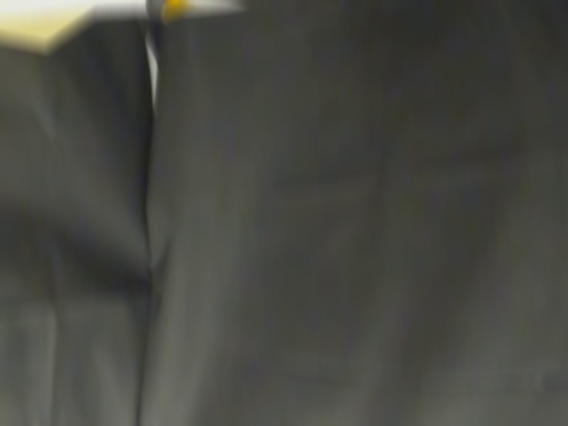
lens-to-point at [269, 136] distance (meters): 0.872
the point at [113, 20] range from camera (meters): 0.918
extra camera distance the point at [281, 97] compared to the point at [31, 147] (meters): 0.185
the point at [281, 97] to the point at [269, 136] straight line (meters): 0.094
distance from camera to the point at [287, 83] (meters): 0.858
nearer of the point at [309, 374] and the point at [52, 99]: point at [52, 99]
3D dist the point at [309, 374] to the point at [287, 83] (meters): 0.674
